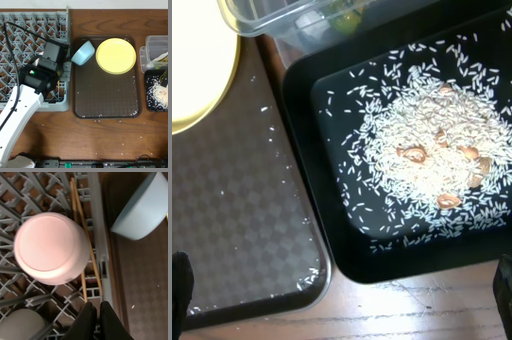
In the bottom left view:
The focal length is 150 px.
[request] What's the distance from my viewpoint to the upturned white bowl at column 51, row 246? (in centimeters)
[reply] Around 20.5 cm.
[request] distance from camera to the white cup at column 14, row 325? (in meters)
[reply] It's 0.220 m away.
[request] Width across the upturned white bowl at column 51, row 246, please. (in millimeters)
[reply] Approximately 108 mm.
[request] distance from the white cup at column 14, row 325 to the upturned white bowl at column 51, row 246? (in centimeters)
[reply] They're about 13.0 cm apart.
